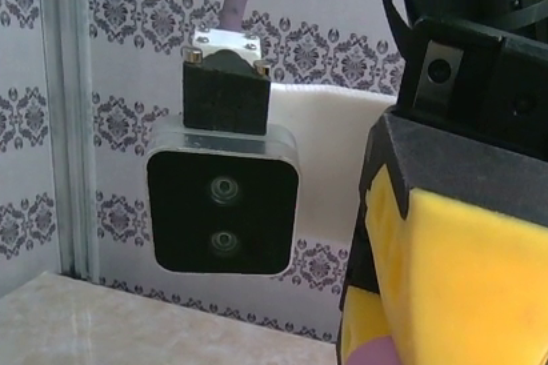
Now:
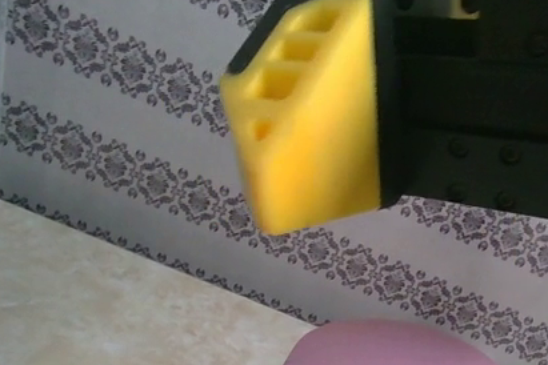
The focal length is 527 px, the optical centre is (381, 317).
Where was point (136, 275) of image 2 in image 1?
[231, 338]
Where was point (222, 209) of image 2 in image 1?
[301, 262]
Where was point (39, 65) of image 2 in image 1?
[123, 160]
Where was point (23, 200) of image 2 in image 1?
[122, 284]
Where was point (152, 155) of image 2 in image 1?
hidden
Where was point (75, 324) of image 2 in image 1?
out of view
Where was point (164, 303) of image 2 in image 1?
[261, 361]
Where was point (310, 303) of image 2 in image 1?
hidden
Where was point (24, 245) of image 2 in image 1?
[129, 326]
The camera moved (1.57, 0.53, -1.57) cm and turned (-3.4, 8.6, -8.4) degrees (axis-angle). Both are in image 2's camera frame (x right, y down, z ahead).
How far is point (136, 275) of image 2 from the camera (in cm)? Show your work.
Same point in image 1: (231, 338)
Lens distortion: small
With the camera's turn undone = (231, 338) rotated by (3.4, -8.6, 8.4) degrees = (142, 278)
Shift in x = 142 − 136 = 6 px, too small to triangulate
Depth by eye ≈ 65.3 cm
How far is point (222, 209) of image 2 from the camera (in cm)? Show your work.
Same point in image 1: (301, 262)
Lens distortion: small
With the camera's turn undone = (301, 262) rotated by (3.4, -8.6, 8.4) degrees = (229, 210)
Shift in x = 229 − 222 = 7 px, too small to triangulate
Depth by eye ≈ 73.2 cm
